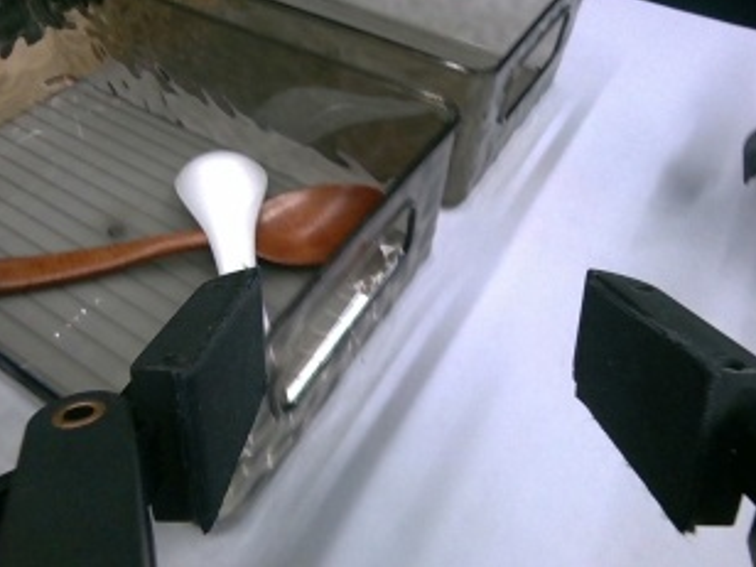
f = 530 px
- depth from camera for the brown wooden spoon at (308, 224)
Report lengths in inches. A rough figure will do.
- Depth: 9 inches.
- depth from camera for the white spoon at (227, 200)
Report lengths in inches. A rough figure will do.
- Depth: 9 inches.
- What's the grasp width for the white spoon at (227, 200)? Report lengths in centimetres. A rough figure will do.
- About 3 centimetres, judging by the image.
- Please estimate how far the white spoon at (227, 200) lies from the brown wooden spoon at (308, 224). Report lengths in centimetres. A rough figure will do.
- Roughly 4 centimetres in a straight line.
